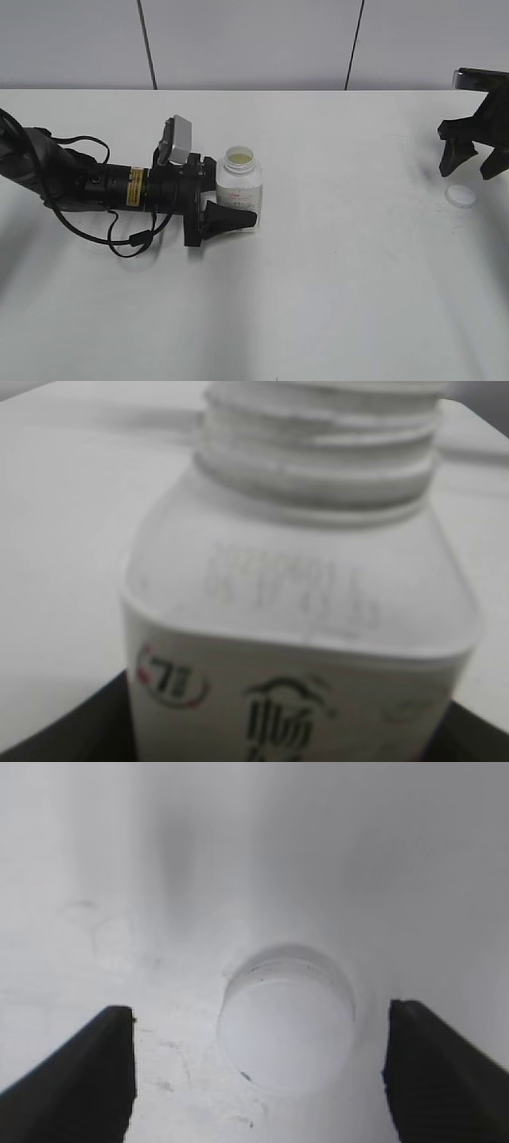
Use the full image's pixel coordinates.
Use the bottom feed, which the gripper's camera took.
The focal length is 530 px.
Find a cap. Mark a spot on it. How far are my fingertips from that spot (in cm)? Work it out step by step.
Where the fingertips would meet: at (261, 1043), depth ≈ 12.1 cm
Cap: at (286, 1015), depth ≈ 15.6 cm
Forward = object depth − fingertip depth = 15.6 − 12.1 = 3.5 cm
Right of the fingertips ≈ 0.7 cm
Down from the fingertips ≈ -0.1 cm
Total distance = √(forward² + right² + down²) = √(3.5² + 0.7² + (-0.1)²) = 3.6 cm
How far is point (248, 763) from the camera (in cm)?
13.5
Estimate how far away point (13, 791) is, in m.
0.143
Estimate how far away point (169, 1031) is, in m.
0.163
